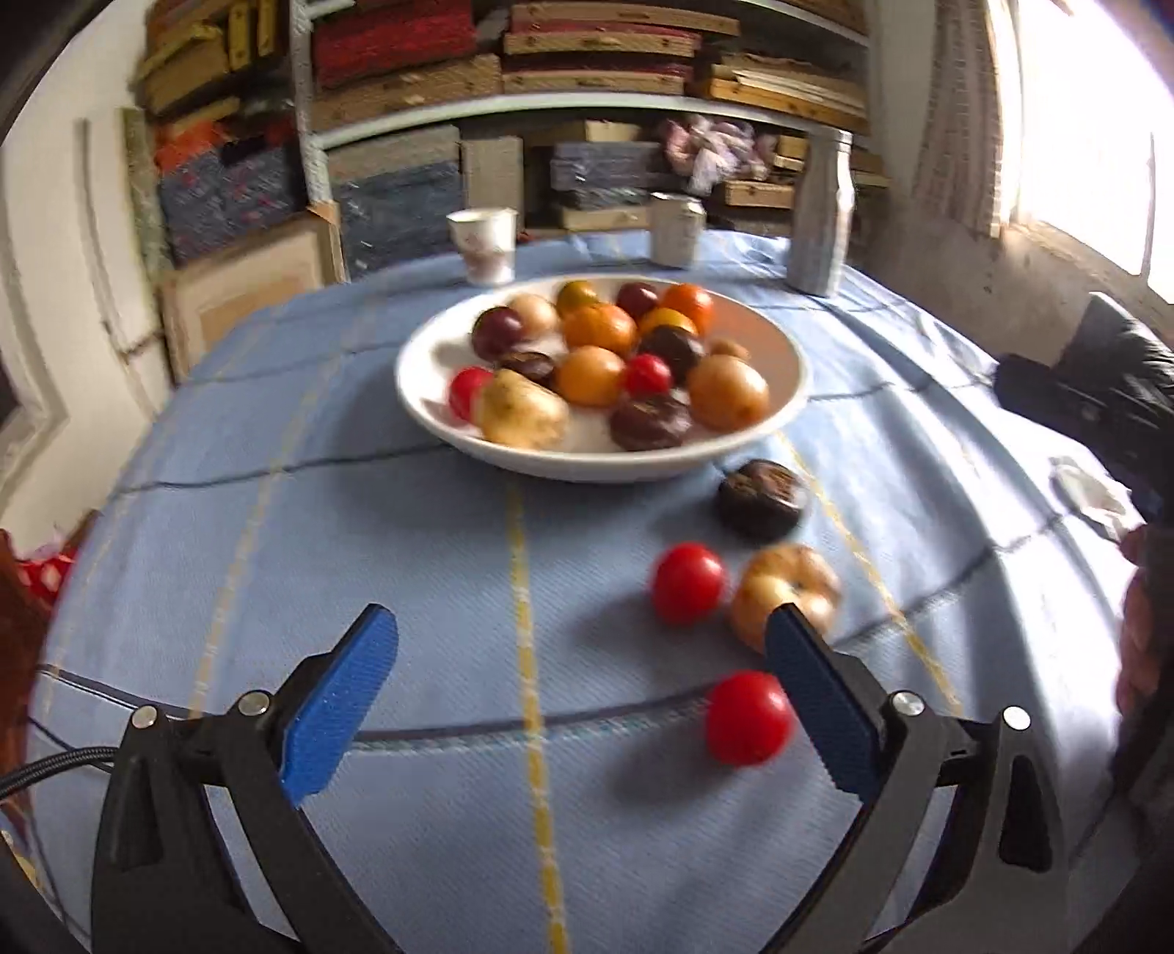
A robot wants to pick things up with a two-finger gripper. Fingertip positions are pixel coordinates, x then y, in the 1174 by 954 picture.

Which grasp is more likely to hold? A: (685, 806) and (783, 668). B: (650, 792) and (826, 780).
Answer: A

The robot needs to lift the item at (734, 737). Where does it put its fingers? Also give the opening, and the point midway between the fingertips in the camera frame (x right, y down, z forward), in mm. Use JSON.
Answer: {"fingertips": [[682, 680], [791, 780]], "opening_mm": 53, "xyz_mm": [52, 82, 127]}

